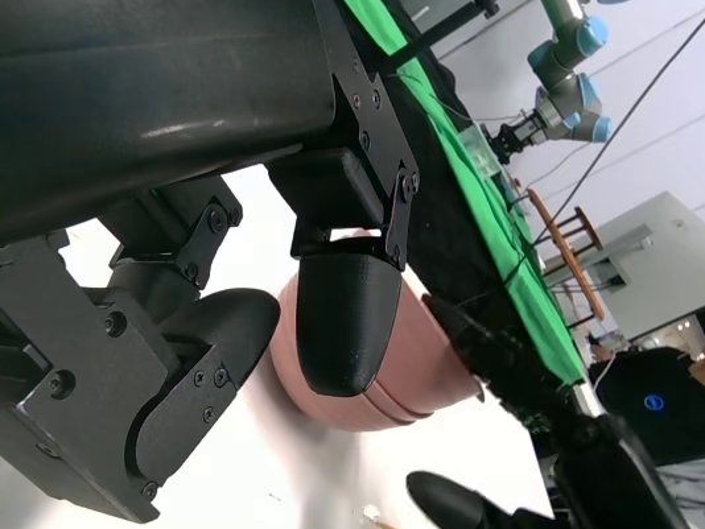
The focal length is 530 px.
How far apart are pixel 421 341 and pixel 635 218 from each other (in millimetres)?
1922

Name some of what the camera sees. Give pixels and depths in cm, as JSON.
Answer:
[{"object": "seated person", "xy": [688, 396], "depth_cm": 153.4}]

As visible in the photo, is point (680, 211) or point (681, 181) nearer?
point (680, 211)

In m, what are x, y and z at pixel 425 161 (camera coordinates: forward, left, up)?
(1.023, -0.142, 0.201)

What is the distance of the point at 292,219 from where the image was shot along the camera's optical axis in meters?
0.458

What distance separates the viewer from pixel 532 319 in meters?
1.155

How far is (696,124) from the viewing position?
2177 millimetres

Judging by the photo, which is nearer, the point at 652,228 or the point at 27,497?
the point at 27,497

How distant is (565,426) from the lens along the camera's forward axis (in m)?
0.234

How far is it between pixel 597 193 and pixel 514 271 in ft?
4.818

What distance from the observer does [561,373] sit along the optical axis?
1217 millimetres

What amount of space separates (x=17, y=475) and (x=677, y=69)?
2.545m

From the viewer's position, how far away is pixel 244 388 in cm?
28.4

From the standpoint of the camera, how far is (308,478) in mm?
292

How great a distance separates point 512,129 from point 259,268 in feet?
4.053

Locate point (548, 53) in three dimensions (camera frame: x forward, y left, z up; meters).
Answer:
(1.732, -0.649, 0.701)

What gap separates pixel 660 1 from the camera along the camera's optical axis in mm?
2061

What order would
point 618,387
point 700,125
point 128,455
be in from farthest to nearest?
point 700,125
point 618,387
point 128,455
